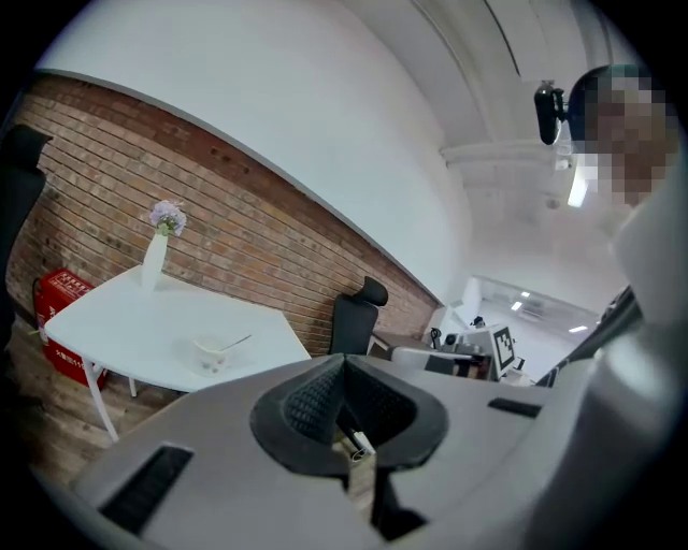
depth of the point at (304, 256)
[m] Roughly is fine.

0.99 m

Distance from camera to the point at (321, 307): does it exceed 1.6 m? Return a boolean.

False

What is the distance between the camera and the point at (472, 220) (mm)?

2547 mm

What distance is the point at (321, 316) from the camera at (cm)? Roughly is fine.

119 cm

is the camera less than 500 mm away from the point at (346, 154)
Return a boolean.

False

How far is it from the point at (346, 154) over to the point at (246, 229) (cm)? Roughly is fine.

70 cm

